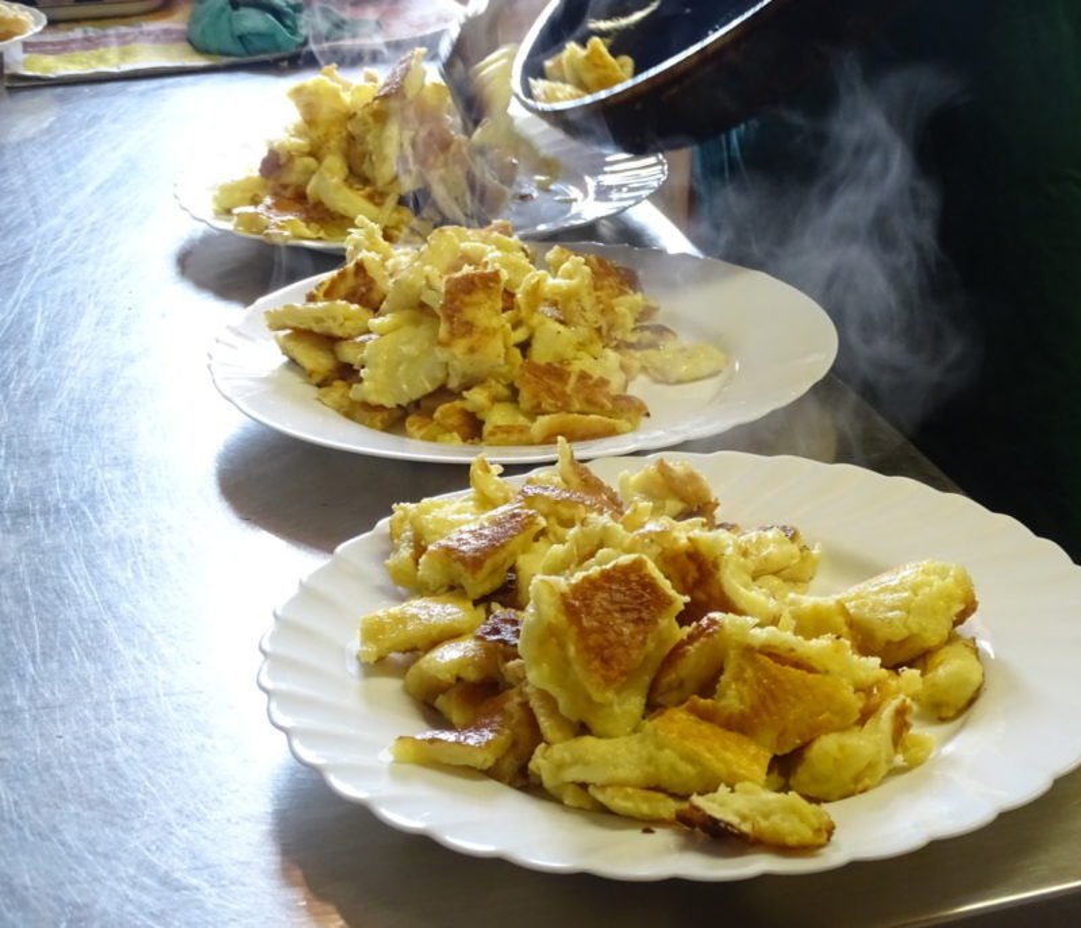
Euclidean the white ceramic plate at (680, 412)–the pile of food on plate at (662, 653) - 9 inches
the golden browned pancake piece at (600, 640) z distance from camera - 24 inches
proximity winner the pile of food on plate at (662, 653) vs the white ceramic plate at (680, 412) - the pile of food on plate
the pile of food on plate at (662, 653) end-to-end length - 7 inches
physical length of the white ceramic plate at (680, 412) - 10 inches
